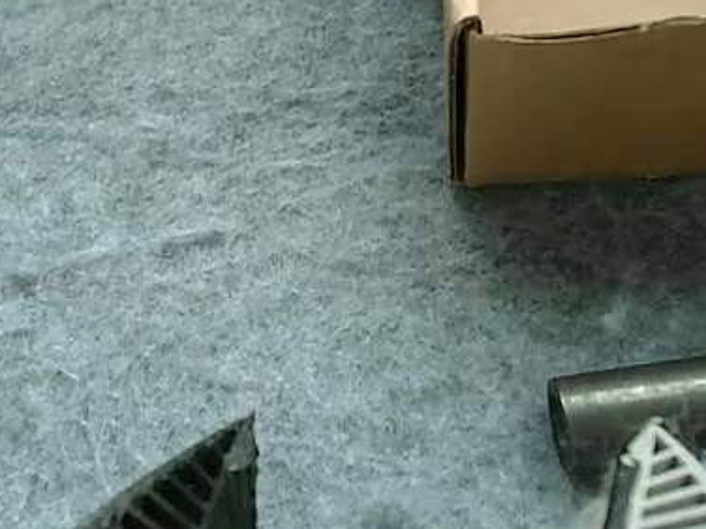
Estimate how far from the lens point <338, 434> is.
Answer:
16.6 cm
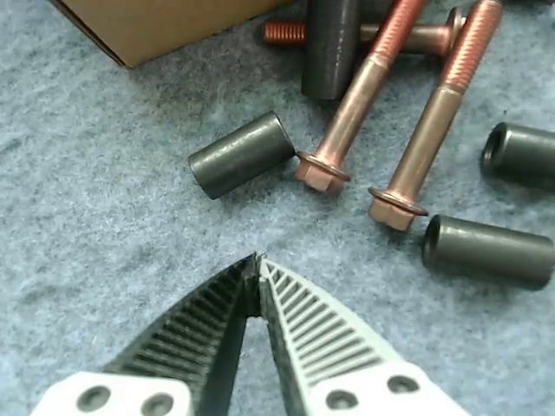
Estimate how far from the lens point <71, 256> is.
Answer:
15.0 cm
